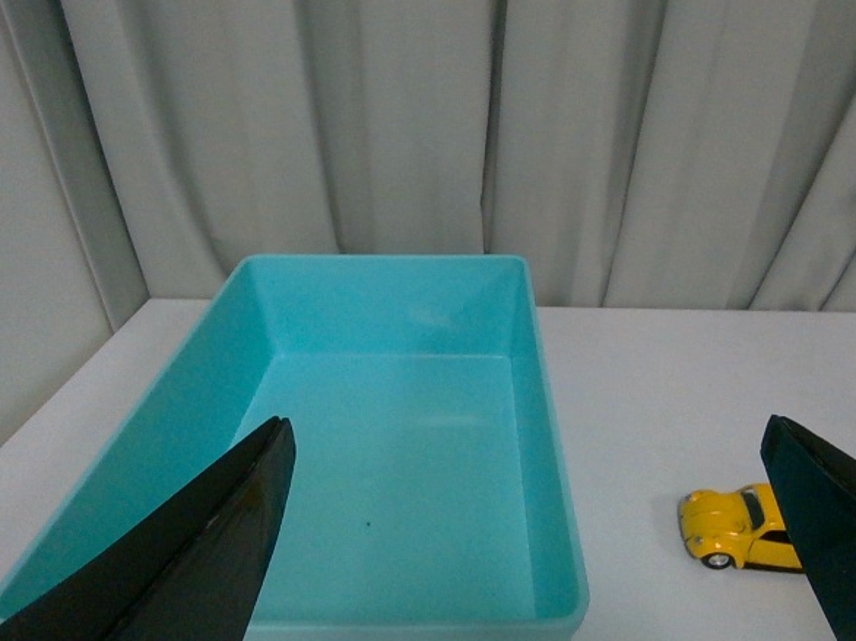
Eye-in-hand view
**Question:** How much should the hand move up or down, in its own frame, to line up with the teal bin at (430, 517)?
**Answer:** down by 243 millimetres

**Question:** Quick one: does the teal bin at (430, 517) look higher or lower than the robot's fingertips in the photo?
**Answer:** lower

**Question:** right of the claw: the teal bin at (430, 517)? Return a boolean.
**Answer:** false

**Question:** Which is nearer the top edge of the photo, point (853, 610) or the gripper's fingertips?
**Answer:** the gripper's fingertips

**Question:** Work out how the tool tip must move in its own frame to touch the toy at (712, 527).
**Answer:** right by 139 millimetres, then down by 225 millimetres, then forward by 156 millimetres

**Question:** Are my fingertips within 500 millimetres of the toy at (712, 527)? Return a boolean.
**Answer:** true

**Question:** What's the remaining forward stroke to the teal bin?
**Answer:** 180 millimetres

